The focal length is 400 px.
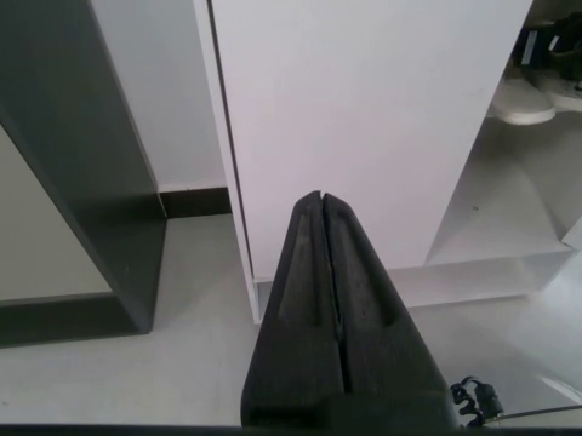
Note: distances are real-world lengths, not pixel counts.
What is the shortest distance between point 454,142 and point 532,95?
0.127 meters

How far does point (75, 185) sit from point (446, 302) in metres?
0.546

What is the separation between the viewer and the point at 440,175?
40.7cm

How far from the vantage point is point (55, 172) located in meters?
0.377

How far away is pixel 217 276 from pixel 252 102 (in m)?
0.414

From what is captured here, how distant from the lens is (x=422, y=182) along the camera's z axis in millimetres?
413

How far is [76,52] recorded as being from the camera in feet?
1.441

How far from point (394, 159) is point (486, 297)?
37.5 cm

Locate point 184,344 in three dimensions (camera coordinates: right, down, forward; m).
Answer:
(-0.162, 0.193, 0.606)

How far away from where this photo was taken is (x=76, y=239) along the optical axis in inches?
16.89

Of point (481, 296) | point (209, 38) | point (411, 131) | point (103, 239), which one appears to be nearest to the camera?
point (209, 38)

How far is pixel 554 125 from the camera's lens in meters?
0.555

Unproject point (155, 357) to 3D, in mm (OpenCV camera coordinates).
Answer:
(-202, 209, 593)

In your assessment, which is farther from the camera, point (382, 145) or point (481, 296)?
point (481, 296)

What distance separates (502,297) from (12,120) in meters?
0.689

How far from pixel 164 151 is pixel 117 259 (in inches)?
8.57

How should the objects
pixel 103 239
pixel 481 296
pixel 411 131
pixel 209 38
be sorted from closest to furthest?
pixel 209 38
pixel 411 131
pixel 103 239
pixel 481 296

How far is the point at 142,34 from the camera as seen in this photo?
518 mm

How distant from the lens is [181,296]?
25.94 inches

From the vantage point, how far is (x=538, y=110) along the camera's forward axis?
1.332 feet

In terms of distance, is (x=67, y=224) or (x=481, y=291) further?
(x=481, y=291)

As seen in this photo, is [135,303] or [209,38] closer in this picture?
[209,38]

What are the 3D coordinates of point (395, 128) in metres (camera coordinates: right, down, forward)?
(0.093, -0.080, 0.361)
